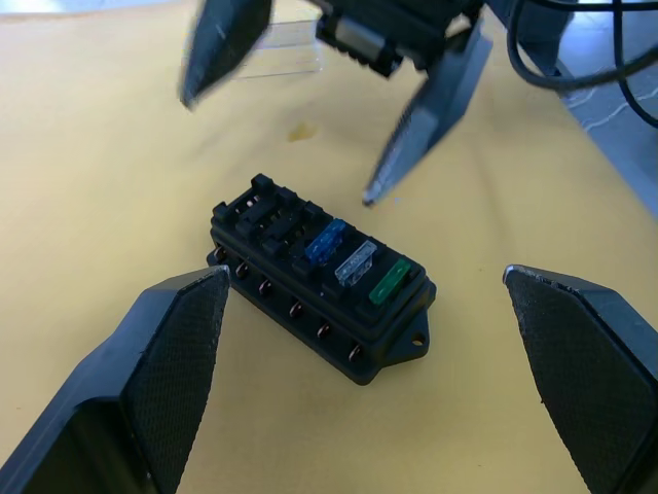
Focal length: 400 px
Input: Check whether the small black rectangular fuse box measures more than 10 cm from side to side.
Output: No.
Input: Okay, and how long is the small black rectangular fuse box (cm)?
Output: Maybe 10.4 cm.
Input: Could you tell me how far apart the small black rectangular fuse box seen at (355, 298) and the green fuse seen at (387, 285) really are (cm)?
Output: Straight line: 1.3 cm.
